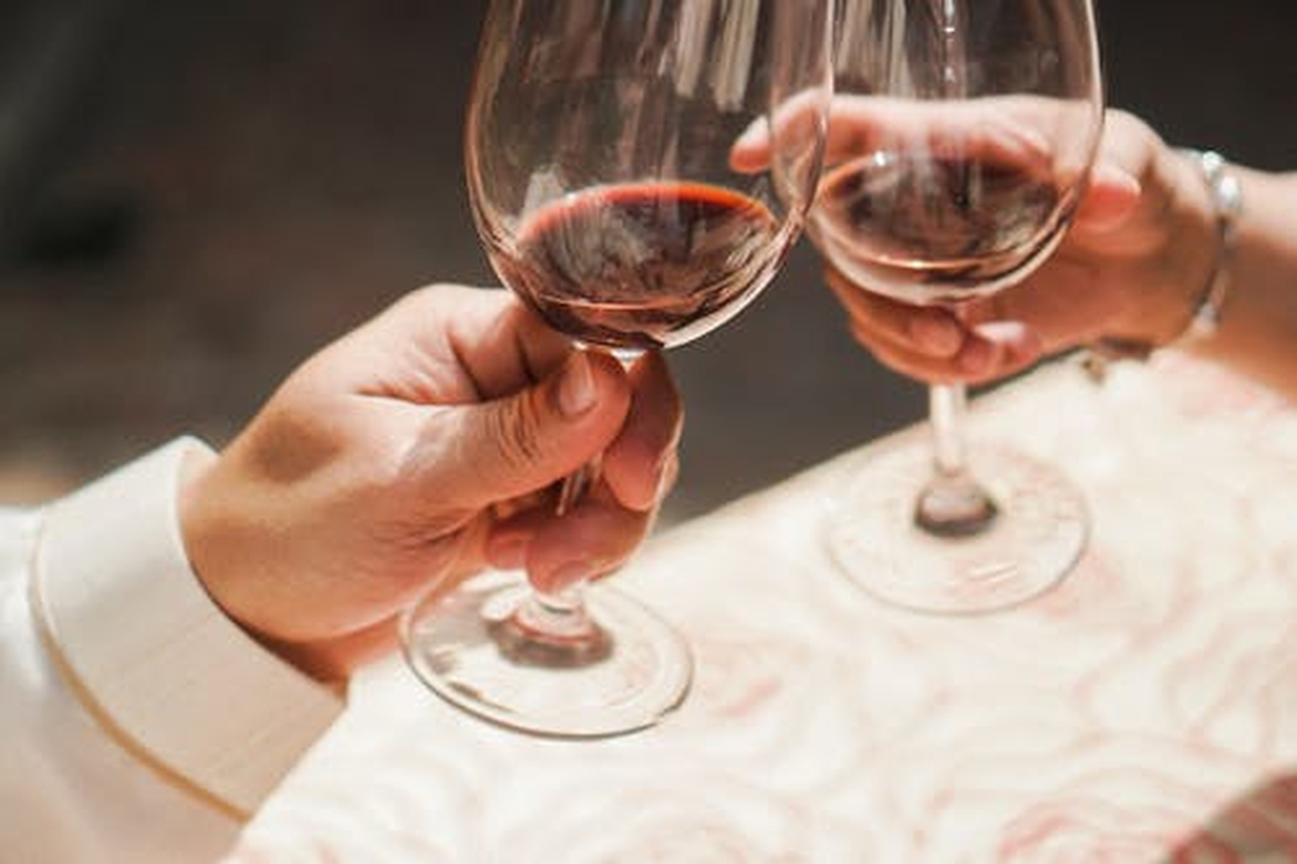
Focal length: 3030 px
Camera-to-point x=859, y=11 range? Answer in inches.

29.1 in

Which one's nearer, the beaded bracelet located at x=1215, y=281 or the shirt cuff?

The shirt cuff

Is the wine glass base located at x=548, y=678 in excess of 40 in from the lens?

Nope

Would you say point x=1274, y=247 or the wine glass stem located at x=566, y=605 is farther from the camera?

Point x=1274, y=247

